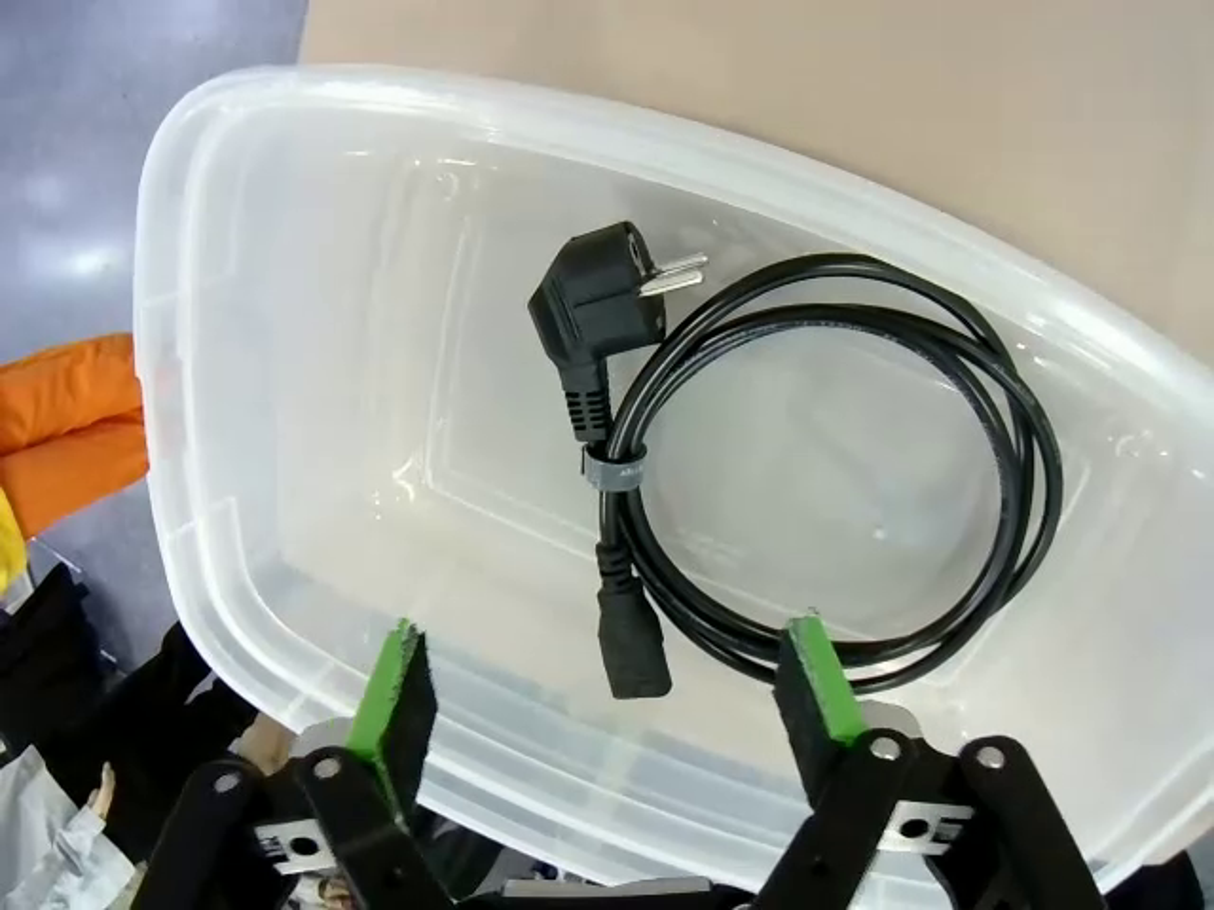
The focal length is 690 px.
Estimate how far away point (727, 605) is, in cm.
27.4
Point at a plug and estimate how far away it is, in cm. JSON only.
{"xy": [596, 308], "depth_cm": 18.9}
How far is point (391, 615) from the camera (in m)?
0.27
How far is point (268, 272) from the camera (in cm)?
18.4
